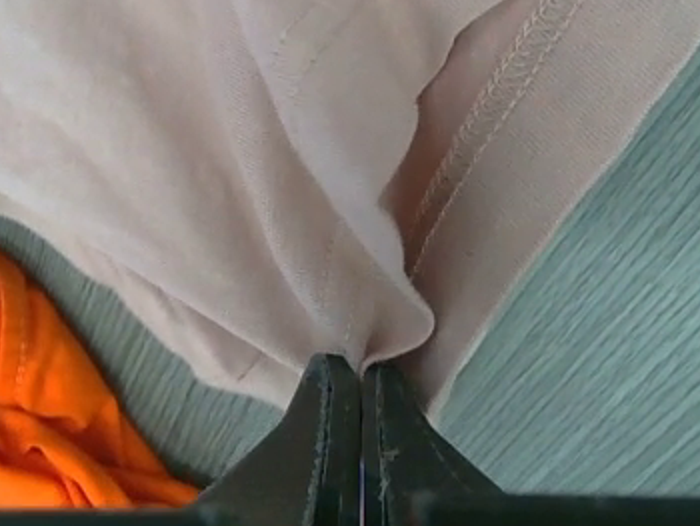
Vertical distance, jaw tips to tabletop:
57 millimeters
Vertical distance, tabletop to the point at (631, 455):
0 millimeters
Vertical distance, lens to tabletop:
168 millimeters
